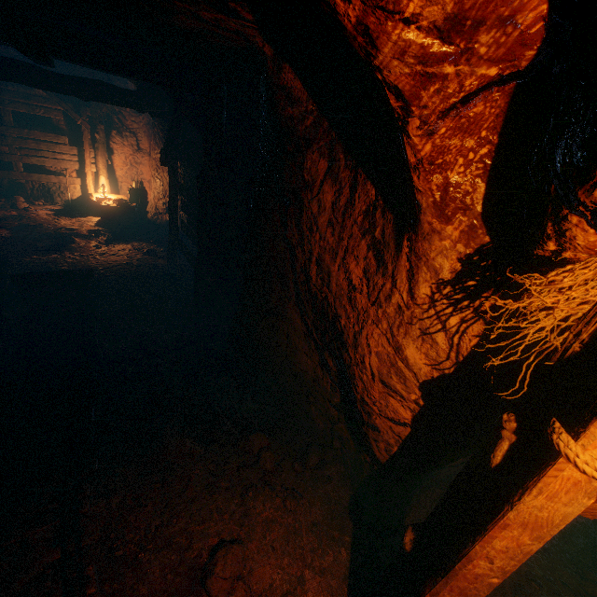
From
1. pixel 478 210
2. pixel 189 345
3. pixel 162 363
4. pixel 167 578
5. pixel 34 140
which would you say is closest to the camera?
pixel 478 210

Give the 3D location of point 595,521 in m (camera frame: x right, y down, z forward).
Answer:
(4.24, 3.19, 4.26)

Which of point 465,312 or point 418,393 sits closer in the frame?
point 465,312

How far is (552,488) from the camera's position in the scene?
126 cm

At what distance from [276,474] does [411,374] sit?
2398 millimetres

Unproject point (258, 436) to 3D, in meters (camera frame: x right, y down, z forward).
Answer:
(-0.54, 1.86, 4.04)

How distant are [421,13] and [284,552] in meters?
4.27

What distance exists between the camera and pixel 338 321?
329cm

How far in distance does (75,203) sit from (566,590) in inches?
586

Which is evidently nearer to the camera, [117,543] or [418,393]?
[418,393]

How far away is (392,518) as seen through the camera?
3541 mm

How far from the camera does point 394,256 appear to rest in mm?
2494

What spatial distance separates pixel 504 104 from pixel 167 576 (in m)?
4.35

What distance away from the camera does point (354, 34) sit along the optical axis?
1177 mm

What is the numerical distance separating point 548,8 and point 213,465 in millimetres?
4532

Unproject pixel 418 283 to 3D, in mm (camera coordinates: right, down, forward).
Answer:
(912, -117, 2271)

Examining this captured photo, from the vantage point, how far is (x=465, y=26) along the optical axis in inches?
41.5

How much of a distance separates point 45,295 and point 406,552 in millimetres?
6658

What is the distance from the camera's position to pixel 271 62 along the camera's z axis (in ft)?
8.96

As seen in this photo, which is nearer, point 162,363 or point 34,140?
point 162,363

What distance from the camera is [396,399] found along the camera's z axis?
9.03 feet

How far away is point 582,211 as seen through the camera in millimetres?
1115

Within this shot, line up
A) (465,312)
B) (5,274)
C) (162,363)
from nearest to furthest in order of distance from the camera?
(465,312)
(162,363)
(5,274)
